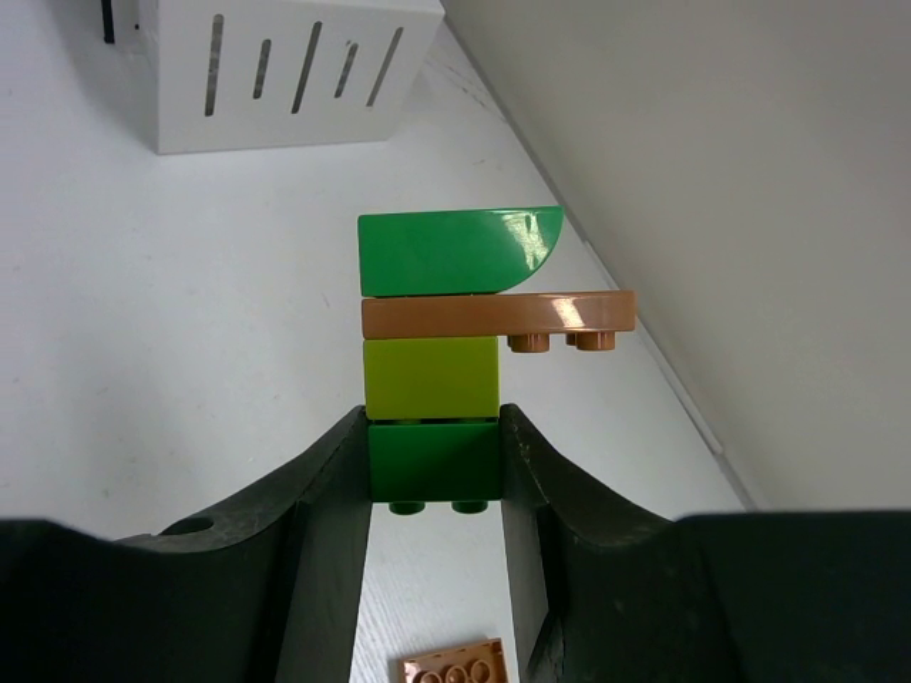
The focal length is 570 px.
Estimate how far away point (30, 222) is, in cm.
33.6
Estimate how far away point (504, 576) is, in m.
0.37
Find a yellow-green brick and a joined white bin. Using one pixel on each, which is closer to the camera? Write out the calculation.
Yellow-green brick: at (416, 377), depth ≈ 13.0 cm
Joined white bin: at (251, 71), depth ≈ 36.4 cm
Compare the depths: 13.0 < 36.4
Closer to the camera: yellow-green brick
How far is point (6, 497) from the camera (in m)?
0.27
